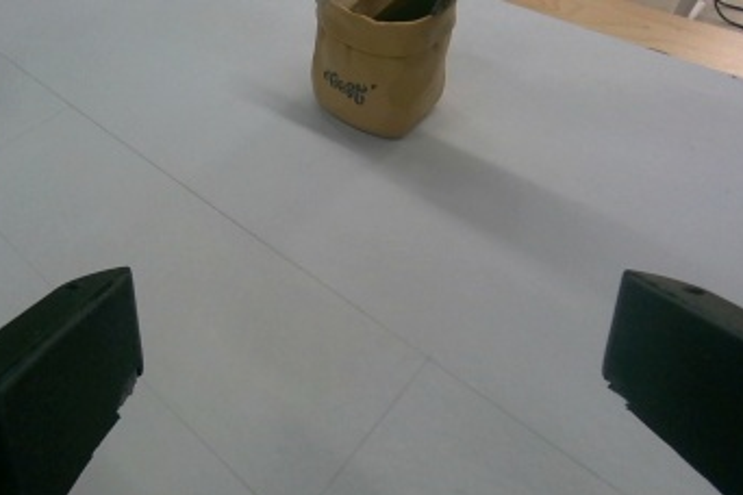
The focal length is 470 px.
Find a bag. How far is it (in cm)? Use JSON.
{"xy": [385, 66], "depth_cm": 25.5}
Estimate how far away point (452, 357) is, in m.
0.217
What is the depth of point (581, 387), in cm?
20.5
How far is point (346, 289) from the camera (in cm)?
23.9
